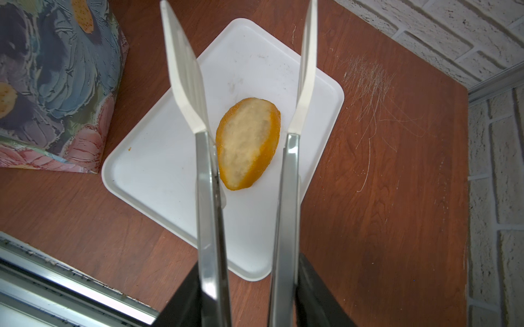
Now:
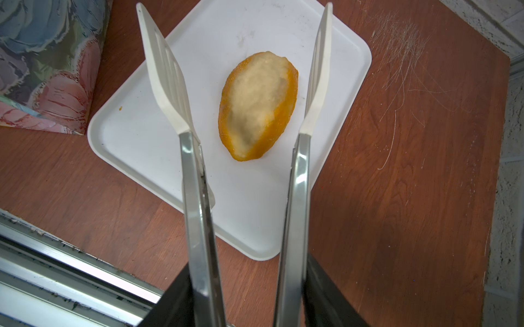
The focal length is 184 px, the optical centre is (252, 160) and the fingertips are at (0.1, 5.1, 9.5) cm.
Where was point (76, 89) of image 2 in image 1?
[95, 136]
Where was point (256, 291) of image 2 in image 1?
[250, 311]
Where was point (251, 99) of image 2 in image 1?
[240, 138]
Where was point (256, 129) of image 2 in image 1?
[245, 163]
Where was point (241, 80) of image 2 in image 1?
[231, 123]
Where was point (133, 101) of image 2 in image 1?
[141, 142]
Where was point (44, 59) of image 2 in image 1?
[75, 118]
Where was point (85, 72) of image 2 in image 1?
[102, 122]
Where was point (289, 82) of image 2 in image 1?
[272, 123]
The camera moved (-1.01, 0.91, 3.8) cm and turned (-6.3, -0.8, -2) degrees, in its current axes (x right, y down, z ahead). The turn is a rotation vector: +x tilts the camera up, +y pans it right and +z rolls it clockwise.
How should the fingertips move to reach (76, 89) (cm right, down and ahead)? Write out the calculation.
Same point in image 1: (95, 136)
Lens distortion: small, but non-square pixels can throw off triangulation
Estimated depth ≈ 19.0 cm
Right of the camera ≈ -18.3 cm
Down from the camera ≈ -6.9 cm
Offset = (right, down, depth) − fingertips = (-18.3, -6.9, 19.0) − (0.1, 5.1, 9.5) = (-18.4, -12.0, 9.5) cm
Would closing now pinch that exact spot? no
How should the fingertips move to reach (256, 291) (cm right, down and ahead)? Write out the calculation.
Same point in image 1: (250, 311)
Lens distortion: small, but non-square pixels can throw off triangulation
Estimated depth ≈ 22.9 cm
Right of the camera ≈ 0.5 cm
Down from the camera ≈ 15.2 cm
Offset = (right, down, depth) − fingertips = (0.5, 15.2, 22.9) − (0.1, 5.1, 9.5) = (0.4, 10.1, 13.4) cm
Would closing now pinch that exact spot? no
